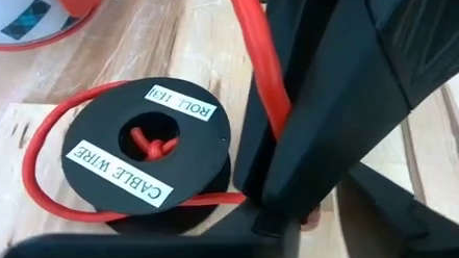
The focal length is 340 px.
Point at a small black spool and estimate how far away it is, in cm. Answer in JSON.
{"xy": [147, 104], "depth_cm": 15.0}
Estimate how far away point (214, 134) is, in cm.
14.4
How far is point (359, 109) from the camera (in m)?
0.064
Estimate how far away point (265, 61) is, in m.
0.062
